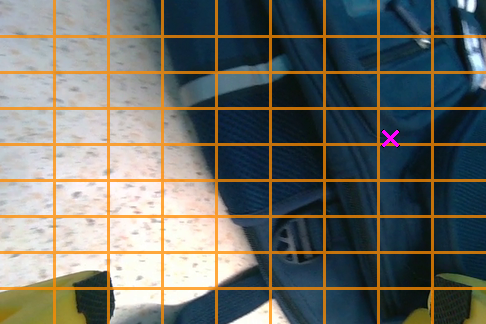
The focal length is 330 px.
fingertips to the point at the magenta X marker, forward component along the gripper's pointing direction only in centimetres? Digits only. 10.7
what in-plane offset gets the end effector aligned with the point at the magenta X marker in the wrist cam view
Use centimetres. right 6.9, up 0.5
